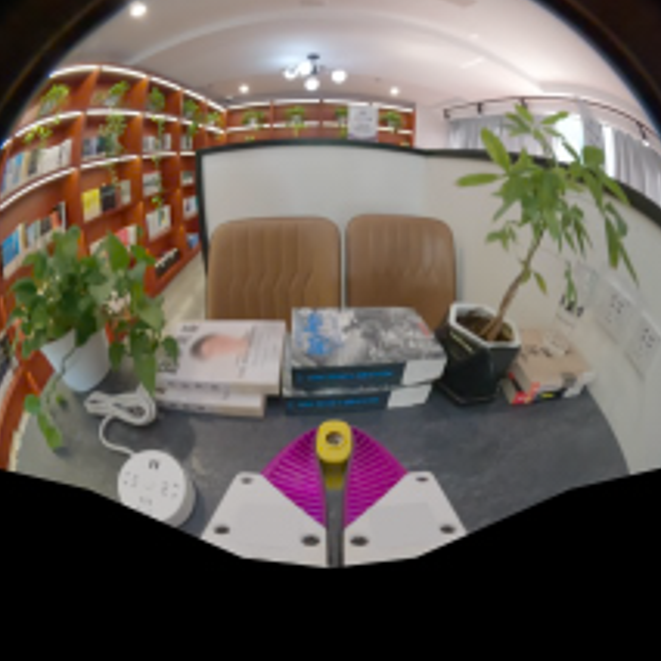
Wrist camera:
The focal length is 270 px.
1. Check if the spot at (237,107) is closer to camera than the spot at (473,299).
no
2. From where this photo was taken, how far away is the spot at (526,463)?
The camera is 268 millimetres from the spot at (526,463).
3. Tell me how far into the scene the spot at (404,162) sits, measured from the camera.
Approximately 1118 millimetres.
